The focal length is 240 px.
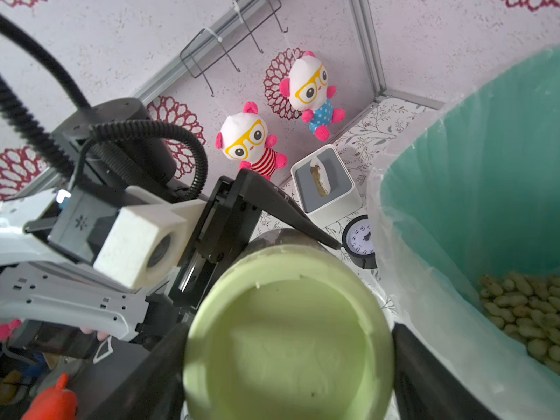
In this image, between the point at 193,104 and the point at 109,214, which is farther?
the point at 193,104

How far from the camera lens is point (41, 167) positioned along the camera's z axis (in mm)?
550

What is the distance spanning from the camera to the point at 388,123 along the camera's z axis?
0.608 meters

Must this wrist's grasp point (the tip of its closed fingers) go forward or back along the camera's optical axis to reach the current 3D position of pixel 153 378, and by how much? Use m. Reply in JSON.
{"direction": "back", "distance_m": 0.024}

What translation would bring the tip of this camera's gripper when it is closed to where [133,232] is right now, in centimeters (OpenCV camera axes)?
(-7.1, -3.9, 1.3)

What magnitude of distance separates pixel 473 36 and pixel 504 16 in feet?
0.193

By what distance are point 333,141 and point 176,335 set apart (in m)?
0.696

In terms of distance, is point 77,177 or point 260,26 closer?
point 77,177

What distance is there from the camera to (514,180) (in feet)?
0.735

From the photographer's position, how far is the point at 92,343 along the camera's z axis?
2.401 ft

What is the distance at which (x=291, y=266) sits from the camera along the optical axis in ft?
0.267

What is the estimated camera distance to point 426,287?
0.132 meters

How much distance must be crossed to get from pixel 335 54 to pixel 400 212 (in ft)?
2.047

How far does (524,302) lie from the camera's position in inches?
9.95

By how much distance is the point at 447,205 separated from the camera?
23.2 cm

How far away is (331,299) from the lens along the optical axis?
0.086 meters

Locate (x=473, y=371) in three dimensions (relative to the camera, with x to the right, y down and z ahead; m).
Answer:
(0.094, 0.074, 0.111)

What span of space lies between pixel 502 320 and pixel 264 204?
0.994 ft

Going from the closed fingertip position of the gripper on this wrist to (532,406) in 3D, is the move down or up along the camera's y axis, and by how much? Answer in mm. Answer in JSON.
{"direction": "down", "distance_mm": 27}

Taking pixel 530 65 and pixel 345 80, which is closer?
pixel 530 65

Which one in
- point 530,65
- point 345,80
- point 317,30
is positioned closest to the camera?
point 530,65

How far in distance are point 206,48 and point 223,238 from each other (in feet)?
1.638

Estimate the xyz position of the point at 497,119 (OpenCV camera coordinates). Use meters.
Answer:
(0.191, -0.074, 0.195)

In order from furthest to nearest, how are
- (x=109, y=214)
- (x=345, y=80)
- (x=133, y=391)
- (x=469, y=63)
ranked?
(x=345, y=80) → (x=469, y=63) → (x=109, y=214) → (x=133, y=391)

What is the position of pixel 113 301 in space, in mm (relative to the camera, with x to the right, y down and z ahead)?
(-274, 140, 404)

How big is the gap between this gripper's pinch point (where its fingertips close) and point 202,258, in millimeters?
114

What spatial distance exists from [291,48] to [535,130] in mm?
548
